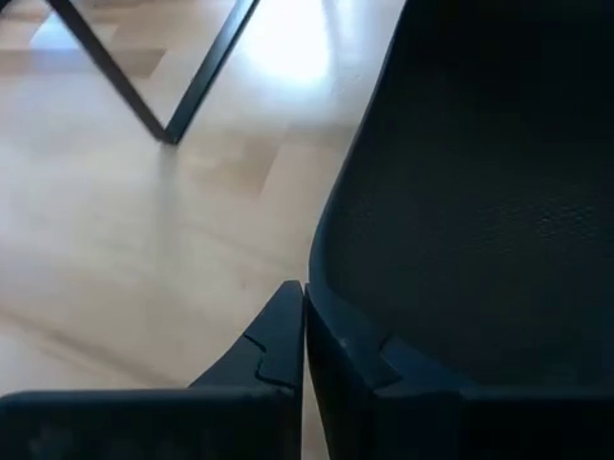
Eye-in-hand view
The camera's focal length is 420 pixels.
| fingertips → the black slide at (505, 192) (metres) | 0.073 |
